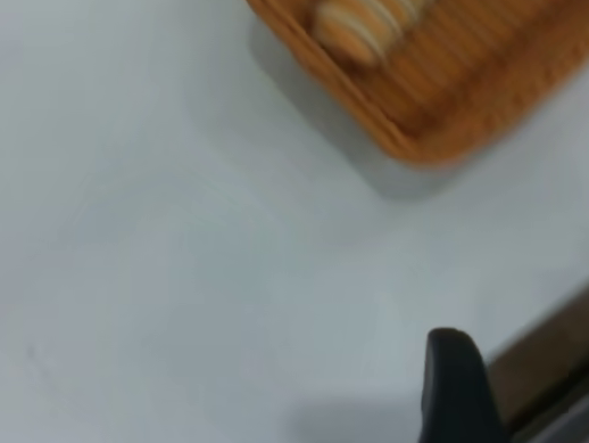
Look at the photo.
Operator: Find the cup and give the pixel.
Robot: not in this picture
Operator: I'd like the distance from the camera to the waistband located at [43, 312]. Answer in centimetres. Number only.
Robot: waistband not visible
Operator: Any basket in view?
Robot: yes
